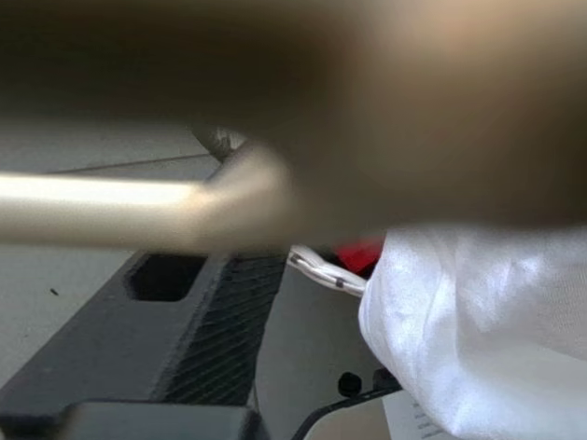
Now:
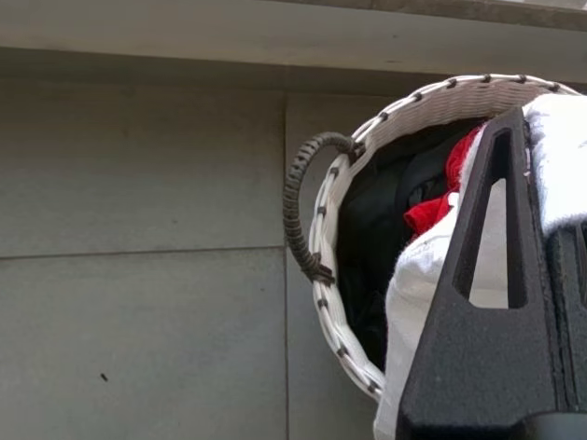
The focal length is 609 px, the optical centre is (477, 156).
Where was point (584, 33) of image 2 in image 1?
out of view
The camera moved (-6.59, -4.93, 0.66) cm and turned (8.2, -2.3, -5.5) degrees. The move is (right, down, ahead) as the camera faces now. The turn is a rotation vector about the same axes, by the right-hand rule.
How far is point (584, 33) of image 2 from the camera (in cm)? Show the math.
Same point in image 1: out of view, so can't triangulate
Depth ≈ 99.1 cm
